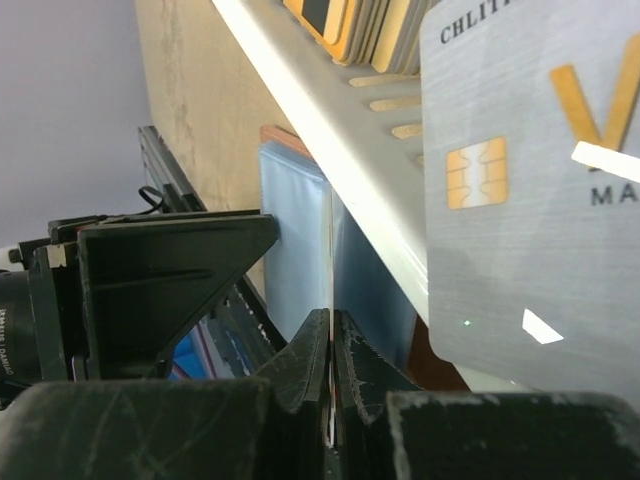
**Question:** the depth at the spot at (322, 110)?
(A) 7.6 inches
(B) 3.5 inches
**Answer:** B

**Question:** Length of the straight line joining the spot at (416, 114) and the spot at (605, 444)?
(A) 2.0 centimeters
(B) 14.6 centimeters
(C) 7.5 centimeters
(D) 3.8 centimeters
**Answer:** C

